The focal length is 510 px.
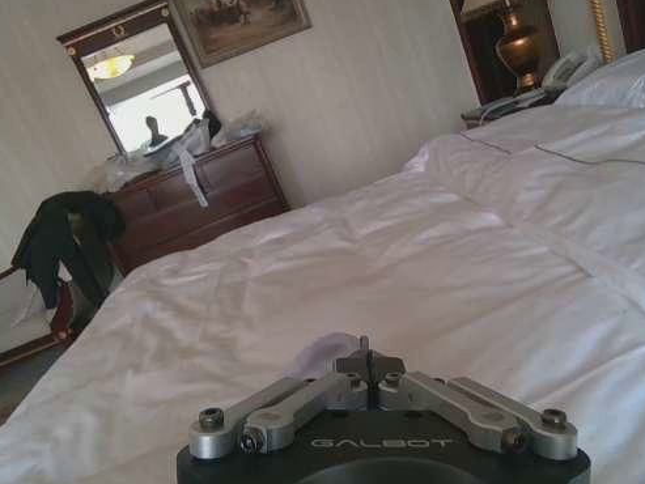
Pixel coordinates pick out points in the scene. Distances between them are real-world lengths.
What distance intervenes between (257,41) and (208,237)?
1.393 m

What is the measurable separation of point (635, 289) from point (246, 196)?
2897 millimetres

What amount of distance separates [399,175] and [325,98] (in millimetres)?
2024

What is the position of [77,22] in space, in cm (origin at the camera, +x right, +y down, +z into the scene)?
(-161.2, -144.6, 342.1)

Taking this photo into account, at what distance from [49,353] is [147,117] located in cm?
178.3

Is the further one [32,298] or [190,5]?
[190,5]

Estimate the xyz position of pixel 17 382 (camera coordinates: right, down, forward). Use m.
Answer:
(-2.004, 0.927, 3.396)

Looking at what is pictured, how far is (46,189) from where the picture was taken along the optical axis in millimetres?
3660

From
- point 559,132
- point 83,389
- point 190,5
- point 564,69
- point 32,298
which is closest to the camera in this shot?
point 83,389

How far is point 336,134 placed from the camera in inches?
147.53

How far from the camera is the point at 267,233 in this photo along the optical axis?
1643 mm

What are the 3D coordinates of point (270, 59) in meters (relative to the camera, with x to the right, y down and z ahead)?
(-0.362, -1.270, 3.582)

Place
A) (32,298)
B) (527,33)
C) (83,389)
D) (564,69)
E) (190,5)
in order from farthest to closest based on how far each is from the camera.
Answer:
(190,5) → (32,298) → (527,33) → (564,69) → (83,389)

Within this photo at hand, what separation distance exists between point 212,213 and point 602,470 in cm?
307.7

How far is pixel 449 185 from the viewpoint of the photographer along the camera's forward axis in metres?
1.358

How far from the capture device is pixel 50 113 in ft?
11.620

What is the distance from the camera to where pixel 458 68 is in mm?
3699

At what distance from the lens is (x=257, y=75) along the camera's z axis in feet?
11.810

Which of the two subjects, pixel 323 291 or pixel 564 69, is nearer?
pixel 323 291

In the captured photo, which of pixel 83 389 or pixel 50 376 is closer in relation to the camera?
pixel 83 389

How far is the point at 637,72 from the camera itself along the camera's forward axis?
58.36 inches

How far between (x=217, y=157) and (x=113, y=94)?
93.8 cm

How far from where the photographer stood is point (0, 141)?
355.7 centimetres
